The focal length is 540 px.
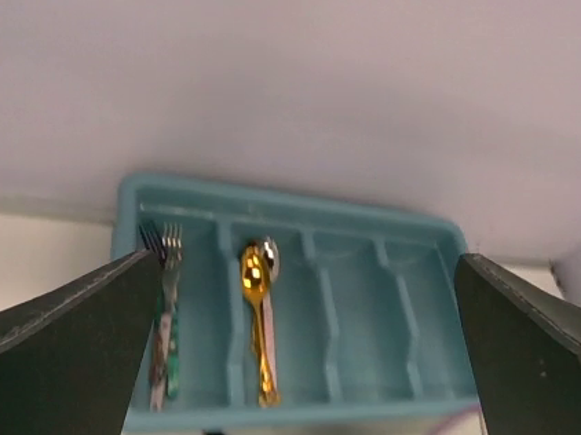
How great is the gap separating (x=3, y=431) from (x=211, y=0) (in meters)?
0.48

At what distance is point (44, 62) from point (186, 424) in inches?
14.57

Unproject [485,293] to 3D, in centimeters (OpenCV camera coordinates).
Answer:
(4.6, 1.8, 12.4)

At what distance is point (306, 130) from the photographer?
65.8 cm

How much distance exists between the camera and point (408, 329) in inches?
27.69

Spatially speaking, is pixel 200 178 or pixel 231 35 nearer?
pixel 231 35

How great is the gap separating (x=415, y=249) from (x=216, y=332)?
1.165 feet

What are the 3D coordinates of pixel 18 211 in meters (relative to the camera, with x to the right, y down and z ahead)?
(-0.328, -0.008, 0.671)

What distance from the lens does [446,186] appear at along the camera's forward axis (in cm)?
79.6

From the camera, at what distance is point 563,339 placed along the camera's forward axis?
82 mm

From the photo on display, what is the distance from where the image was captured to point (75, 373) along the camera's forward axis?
0.10 metres

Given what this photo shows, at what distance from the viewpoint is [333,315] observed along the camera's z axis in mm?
659

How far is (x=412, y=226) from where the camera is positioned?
0.81 m

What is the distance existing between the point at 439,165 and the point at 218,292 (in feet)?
1.16

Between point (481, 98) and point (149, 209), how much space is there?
1.423ft

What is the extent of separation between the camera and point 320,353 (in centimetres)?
65.9

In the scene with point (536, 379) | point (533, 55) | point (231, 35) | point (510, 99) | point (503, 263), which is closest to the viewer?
point (536, 379)

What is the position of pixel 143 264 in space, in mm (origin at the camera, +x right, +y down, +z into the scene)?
(-37, 12, 141)

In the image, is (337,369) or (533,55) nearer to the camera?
(533,55)

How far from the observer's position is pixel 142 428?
0.49 meters

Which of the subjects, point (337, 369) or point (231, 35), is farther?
point (337, 369)

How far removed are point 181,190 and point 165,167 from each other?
0.119 feet

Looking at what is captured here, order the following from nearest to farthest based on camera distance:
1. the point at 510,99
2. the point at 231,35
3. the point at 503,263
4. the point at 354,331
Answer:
1. the point at 231,35
2. the point at 510,99
3. the point at 354,331
4. the point at 503,263
